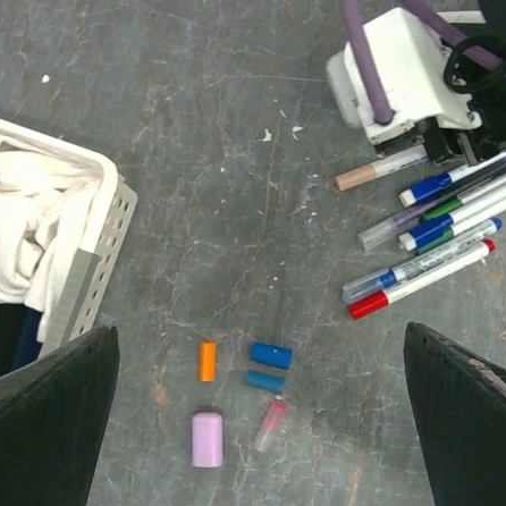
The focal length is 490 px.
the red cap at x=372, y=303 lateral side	right
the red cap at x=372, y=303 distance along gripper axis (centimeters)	14.3
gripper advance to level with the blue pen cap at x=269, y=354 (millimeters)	113
